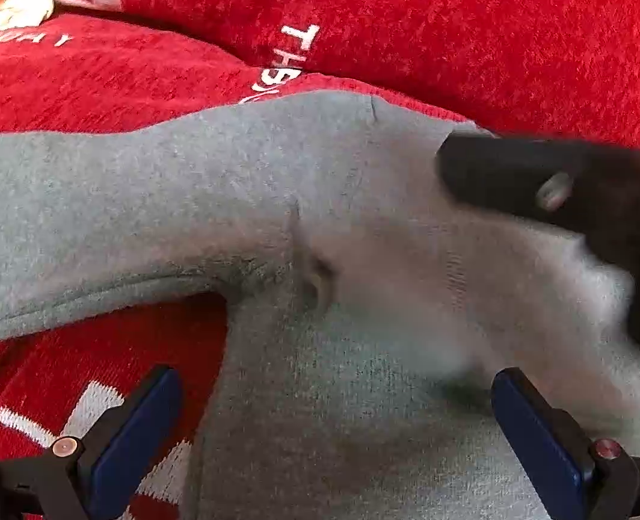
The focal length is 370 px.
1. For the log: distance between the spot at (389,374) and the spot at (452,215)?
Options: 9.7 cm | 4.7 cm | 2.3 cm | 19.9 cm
9.7 cm
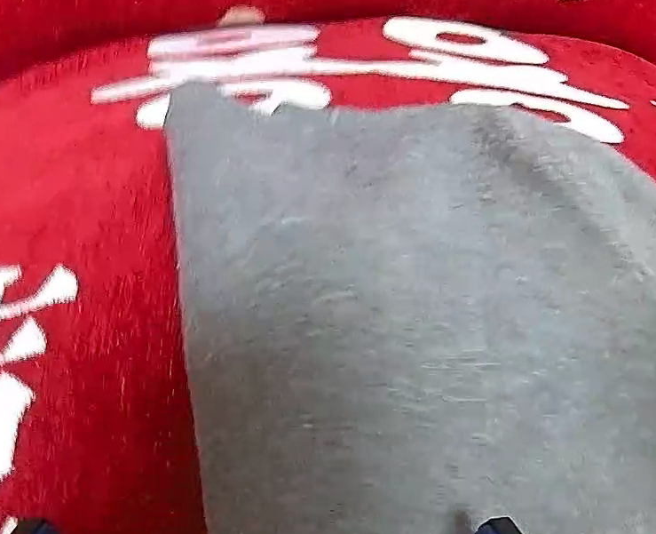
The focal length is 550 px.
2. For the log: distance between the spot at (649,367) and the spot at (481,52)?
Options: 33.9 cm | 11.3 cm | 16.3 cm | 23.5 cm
33.9 cm
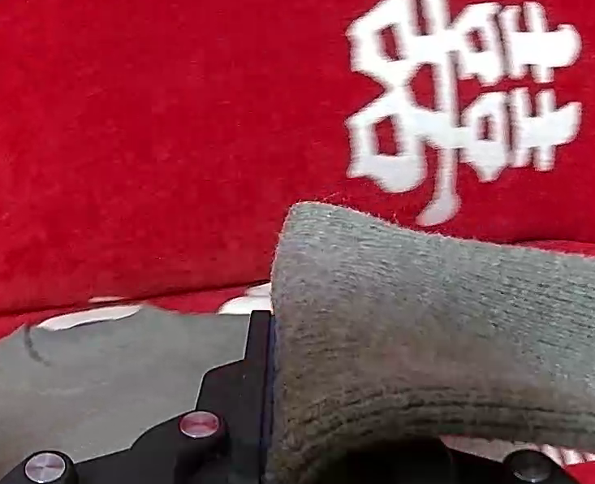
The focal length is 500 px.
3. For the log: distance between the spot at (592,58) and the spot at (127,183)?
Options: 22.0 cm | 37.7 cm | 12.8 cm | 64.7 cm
37.7 cm
